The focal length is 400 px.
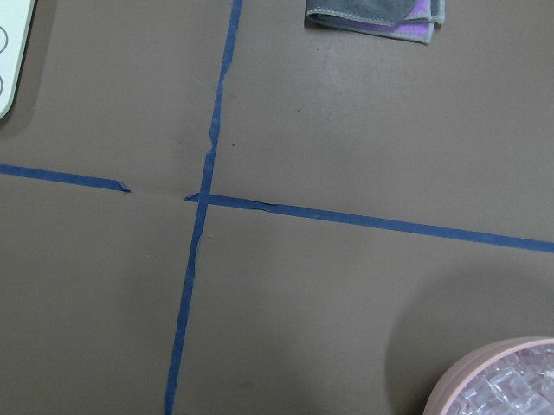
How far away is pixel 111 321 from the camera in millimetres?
388

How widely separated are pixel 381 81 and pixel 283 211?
164mm

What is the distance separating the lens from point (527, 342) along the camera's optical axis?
28.8 cm

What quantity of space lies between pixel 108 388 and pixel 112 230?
15.2cm

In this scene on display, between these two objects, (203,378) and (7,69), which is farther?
(7,69)

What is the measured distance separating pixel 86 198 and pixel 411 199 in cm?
32.2

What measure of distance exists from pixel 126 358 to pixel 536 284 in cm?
40.1

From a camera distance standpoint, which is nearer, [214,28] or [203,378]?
[203,378]

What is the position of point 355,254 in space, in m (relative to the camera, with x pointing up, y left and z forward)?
(-0.047, -0.075, 0.390)

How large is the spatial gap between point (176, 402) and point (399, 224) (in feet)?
0.901

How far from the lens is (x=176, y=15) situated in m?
0.413

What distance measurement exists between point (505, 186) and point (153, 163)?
13.72 inches

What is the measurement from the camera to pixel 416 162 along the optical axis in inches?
15.61

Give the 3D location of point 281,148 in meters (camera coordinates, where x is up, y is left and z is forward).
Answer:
(0.058, -0.004, 0.399)

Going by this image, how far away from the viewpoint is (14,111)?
40.7cm

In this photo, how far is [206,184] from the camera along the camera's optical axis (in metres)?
0.398

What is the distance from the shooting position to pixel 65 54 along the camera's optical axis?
0.411 meters

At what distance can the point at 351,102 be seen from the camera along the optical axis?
0.402 m

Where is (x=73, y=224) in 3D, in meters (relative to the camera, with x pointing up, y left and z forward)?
(-0.018, 0.203, 0.396)

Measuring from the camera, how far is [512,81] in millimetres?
402
